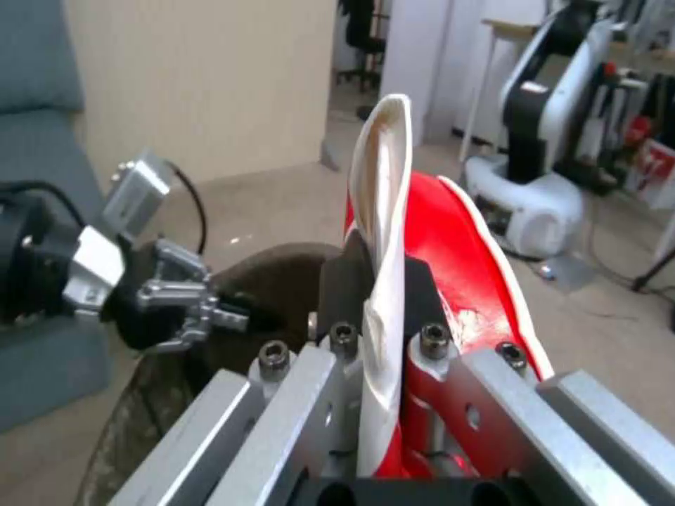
the point at (301, 230) camera range: 1.41 m
straight-line distance the point at (233, 61) to the point at (295, 57): 0.32 m
true distance the point at (230, 221) to the point at (116, 143): 0.46 m
